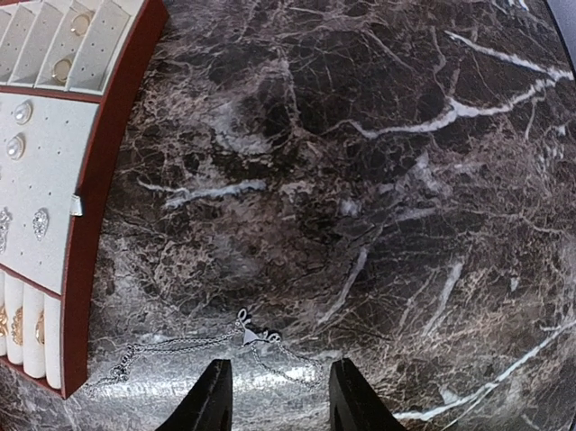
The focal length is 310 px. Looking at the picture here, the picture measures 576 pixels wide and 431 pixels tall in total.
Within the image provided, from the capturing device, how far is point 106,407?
0.448 ft

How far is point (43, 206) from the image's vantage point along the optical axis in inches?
4.31

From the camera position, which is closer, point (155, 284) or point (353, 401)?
point (353, 401)

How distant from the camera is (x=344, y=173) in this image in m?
0.137

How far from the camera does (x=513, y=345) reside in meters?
0.144

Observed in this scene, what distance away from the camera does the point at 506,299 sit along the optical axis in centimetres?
14.3

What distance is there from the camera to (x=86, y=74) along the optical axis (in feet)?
0.373

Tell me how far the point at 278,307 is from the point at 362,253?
0.152 feet

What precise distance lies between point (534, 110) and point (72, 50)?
10.45 inches

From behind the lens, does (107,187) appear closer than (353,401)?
No

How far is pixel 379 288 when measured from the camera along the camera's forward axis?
140 millimetres

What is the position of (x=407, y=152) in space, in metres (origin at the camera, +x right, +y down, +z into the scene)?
(0.057, -0.030, 0.138)

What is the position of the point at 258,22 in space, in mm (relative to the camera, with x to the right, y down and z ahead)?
(-14, -97, 133)

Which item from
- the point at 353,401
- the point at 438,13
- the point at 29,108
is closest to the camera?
the point at 353,401

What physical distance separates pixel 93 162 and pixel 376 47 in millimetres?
145

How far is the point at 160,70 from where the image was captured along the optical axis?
5.22 inches

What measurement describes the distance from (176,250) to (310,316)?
69 millimetres

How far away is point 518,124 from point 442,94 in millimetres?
56

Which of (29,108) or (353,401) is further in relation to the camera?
(29,108)

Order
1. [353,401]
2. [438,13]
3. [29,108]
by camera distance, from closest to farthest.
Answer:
[353,401]
[29,108]
[438,13]

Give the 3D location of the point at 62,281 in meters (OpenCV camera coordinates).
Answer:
(-0.101, 0.029, 0.111)

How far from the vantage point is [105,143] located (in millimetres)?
119

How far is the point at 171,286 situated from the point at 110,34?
0.129 m
